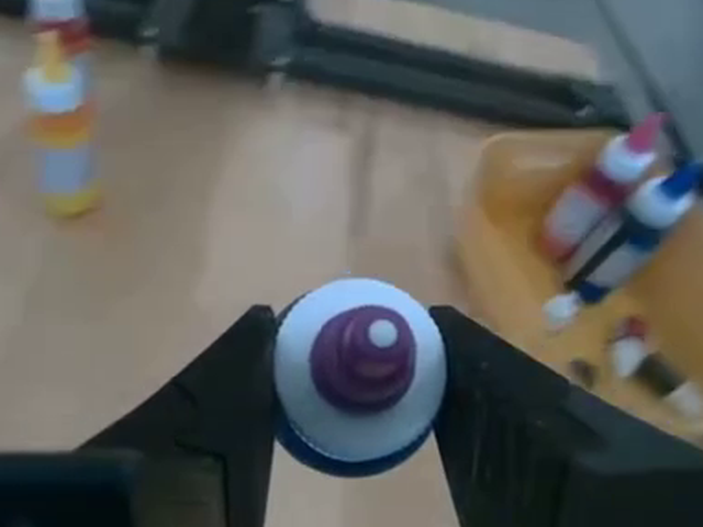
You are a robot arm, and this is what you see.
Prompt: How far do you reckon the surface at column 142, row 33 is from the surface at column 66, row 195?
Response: Best guess: 18.4 cm.

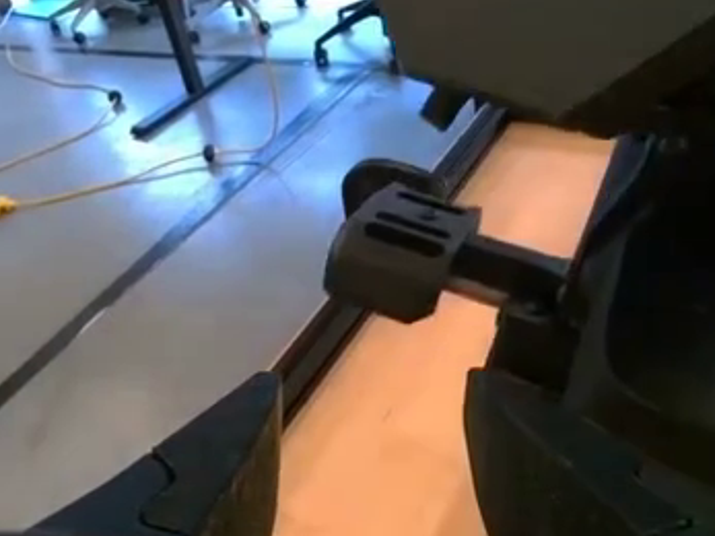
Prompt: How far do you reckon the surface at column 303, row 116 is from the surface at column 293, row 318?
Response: Best guess: 122.4 cm.

